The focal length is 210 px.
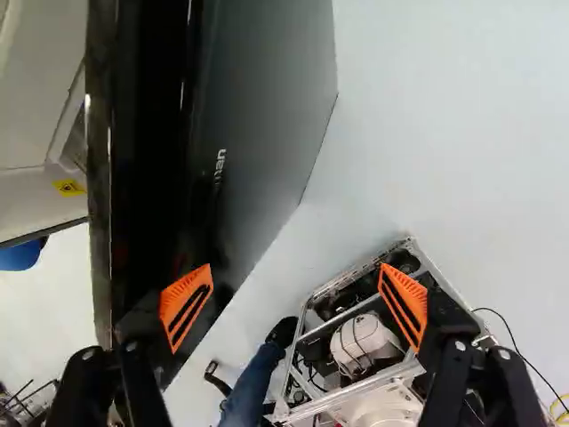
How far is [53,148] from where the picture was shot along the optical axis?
26.5 centimetres

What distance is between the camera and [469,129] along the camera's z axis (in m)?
0.71

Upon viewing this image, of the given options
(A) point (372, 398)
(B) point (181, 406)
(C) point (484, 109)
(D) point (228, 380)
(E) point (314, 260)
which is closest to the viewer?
(A) point (372, 398)

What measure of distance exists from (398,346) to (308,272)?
521 mm

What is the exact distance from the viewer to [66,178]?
29.6cm

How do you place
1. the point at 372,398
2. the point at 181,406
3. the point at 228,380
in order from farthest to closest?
the point at 181,406 → the point at 228,380 → the point at 372,398

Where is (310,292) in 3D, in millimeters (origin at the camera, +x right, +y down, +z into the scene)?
(84, 343, 1051)

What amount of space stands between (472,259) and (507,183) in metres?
0.31

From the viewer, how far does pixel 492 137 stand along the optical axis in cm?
70.8

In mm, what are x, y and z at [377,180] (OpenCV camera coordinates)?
(325, -166, 827)

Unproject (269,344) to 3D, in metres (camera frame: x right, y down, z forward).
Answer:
(-0.121, 0.614, 1.067)

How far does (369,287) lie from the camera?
87.1 centimetres

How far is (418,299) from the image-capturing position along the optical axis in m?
0.13

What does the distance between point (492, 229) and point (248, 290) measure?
110.1 cm

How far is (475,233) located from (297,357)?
808 millimetres

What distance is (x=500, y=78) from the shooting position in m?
0.65

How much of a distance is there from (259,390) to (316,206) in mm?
751

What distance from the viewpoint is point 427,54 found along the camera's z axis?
673 mm

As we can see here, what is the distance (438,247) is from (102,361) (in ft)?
3.35

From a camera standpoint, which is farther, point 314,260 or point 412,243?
point 314,260

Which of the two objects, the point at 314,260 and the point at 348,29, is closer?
the point at 348,29

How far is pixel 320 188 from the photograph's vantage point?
0.88 meters

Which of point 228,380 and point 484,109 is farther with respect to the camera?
point 228,380
